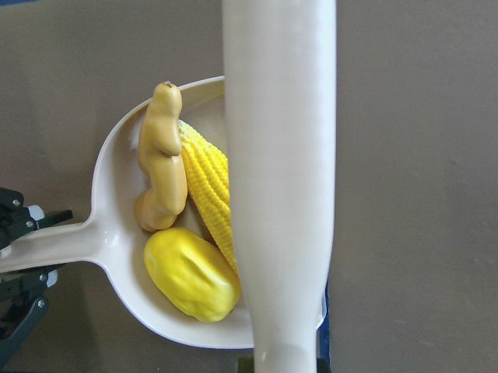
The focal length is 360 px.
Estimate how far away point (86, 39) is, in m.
0.309
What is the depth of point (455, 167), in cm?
29.5
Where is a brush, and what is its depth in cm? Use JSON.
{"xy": [284, 195], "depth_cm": 10.3}
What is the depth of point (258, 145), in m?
0.104
